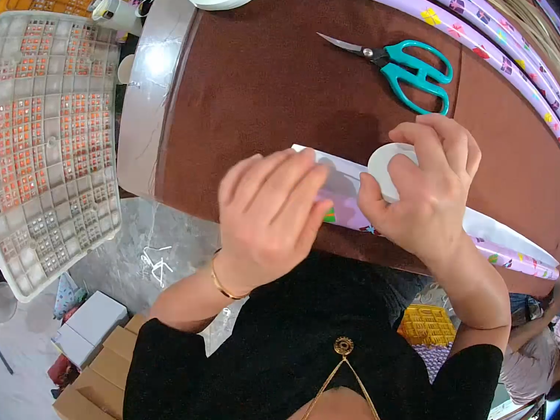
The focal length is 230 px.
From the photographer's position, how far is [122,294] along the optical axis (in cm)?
146.6

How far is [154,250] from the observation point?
4.108ft

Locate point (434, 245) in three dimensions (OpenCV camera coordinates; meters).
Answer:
(0.131, 0.030, 0.157)

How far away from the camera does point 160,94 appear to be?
208 millimetres

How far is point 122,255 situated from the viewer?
1.329m

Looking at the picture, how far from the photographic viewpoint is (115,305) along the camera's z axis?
1.431m

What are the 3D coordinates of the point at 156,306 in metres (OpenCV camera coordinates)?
(-0.171, 0.135, 0.262)

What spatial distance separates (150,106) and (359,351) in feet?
1.990

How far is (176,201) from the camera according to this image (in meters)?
0.250

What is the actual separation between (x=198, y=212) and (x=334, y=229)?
0.546ft

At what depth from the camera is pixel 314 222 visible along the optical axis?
0.179m

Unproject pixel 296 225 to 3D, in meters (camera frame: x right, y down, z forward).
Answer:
(0.012, 0.012, 0.168)

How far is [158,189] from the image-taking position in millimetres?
247

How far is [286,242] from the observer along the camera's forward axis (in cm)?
16.8
